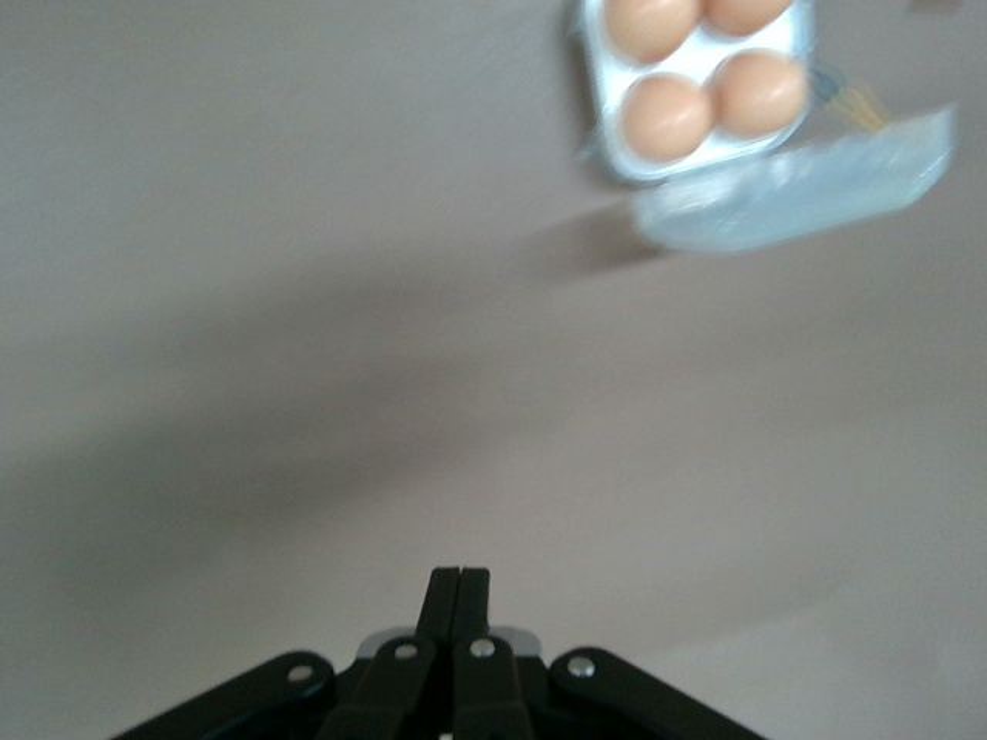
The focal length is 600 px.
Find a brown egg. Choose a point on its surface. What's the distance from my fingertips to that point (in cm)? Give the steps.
Where the fingertips would meet: pixel (460, 602), depth ≈ 16.4 cm
Brown egg: pixel (645, 30), depth ≈ 25.4 cm
Ahead = object depth - fingertip depth = 25.4 - 16.4 = 9.0 cm
Right of the fingertips ≈ 7.3 cm
Down from the fingertips ≈ -21.1 cm
Straight-line distance = sqrt(ahead^2 + right^2 + down^2) = sqrt(9.0^2 + 7.3^2 + (-21.1)^2) = 24.1 cm
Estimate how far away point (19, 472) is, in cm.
34.3
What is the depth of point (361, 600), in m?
0.41
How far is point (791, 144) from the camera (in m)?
0.33
